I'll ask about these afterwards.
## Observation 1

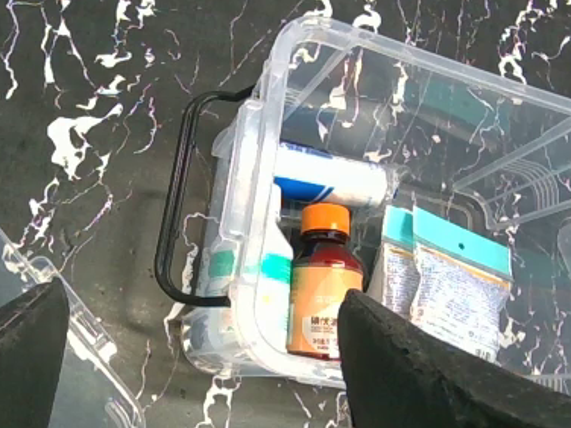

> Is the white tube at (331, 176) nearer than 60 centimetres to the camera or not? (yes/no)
yes
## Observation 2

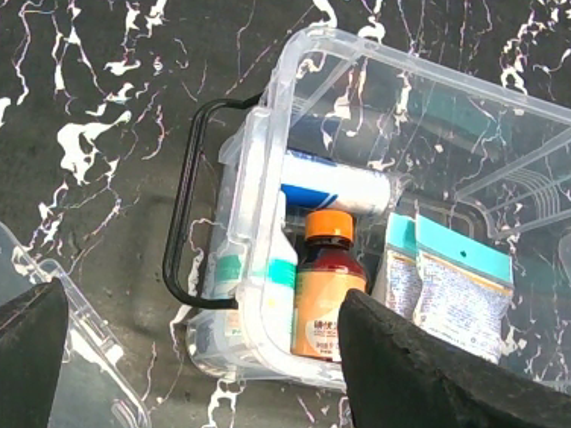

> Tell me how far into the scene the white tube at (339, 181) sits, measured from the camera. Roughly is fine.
I'd estimate 37 centimetres.
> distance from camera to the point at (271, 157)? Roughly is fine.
I'd estimate 27 centimetres.
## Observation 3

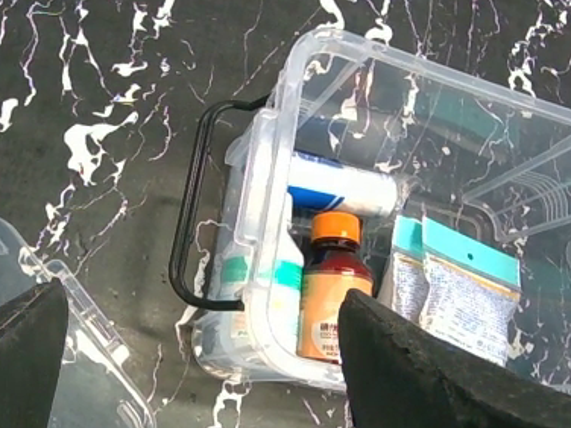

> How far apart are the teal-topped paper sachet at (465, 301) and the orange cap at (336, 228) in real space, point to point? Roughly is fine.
Somewhere around 9 centimetres.
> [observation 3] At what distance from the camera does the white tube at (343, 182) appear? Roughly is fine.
The white tube at (343, 182) sits about 37 centimetres away.
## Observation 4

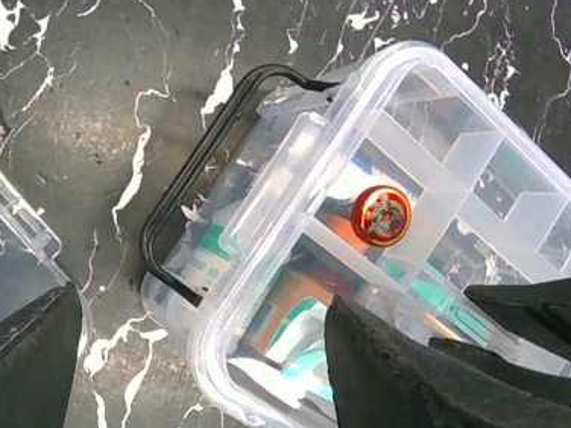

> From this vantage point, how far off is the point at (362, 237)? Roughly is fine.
Roughly 25 centimetres.
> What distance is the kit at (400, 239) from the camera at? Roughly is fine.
Estimated at 26 centimetres.
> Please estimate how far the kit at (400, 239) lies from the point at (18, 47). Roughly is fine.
roughly 21 centimetres
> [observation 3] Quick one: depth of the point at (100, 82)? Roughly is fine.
It's roughly 37 centimetres from the lens.
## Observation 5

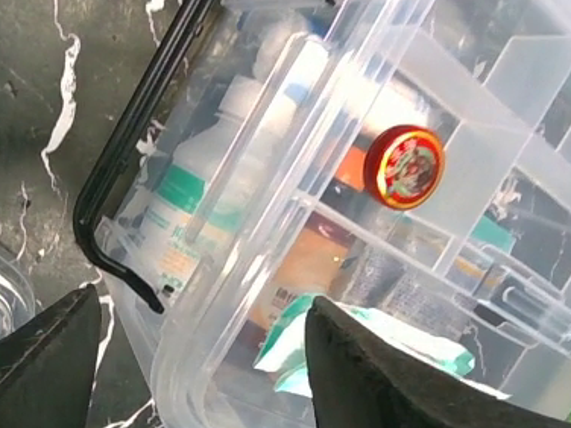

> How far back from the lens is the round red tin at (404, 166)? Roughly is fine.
Roughly 18 centimetres from the viewpoint.
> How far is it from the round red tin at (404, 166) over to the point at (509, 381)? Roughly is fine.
Looks like 10 centimetres.
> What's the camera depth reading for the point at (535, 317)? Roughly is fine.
About 22 centimetres.
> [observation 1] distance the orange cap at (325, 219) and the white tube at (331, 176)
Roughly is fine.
approx 3 centimetres
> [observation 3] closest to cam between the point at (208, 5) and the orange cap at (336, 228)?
Should be the orange cap at (336, 228).
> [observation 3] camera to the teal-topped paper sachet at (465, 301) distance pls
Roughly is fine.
36 centimetres or so.
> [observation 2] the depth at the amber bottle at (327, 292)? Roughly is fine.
Somewhere near 34 centimetres.
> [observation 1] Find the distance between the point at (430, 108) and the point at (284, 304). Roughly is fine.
13 centimetres or so.
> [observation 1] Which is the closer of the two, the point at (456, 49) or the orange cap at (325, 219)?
Going with the orange cap at (325, 219).
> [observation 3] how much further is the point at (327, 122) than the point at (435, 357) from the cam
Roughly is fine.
Estimated 26 centimetres.
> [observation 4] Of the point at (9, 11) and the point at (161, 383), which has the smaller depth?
The point at (9, 11), I think.
